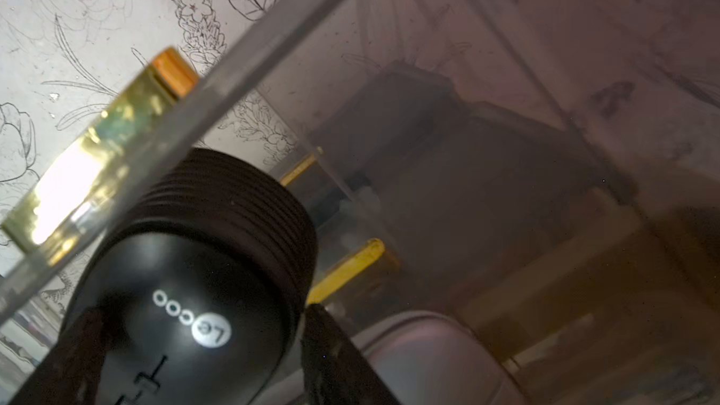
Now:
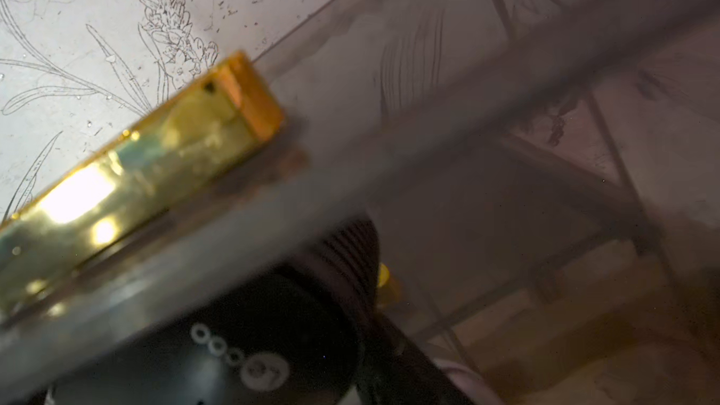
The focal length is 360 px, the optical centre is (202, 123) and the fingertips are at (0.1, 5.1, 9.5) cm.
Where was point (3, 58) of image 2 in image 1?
[59, 80]
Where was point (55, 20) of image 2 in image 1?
[104, 45]
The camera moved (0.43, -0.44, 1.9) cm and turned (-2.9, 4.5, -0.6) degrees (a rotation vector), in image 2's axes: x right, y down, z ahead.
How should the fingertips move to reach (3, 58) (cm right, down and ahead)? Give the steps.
In image 1: (59, 80)
Lens distortion: small
With the camera's turn undone = (59, 80) rotated by (2.9, -4.5, 0.6) degrees = (24, 58)
Parallax in x = 24 - 3 = 21 px
Pixels from centre = 24 - 202 = -178 px
Depth = (focal length * move right - pixels from centre * move ahead) / parallax = (360 * 0.43 - (-178) * 1.9) / 21 = (154.8 - (-338.2)) / 21 = 493 / 21 = 23.5 cm
Right of the camera ≈ -13.0 cm
Down from the camera ≈ -3.9 cm
From the fingertips = (right, down, depth) - fingertips = (-13.0, -3.9, 23.5) - (0.1, 5.1, 9.5) = (-13.1, -9.0, 14.0) cm
Between the fingers? no
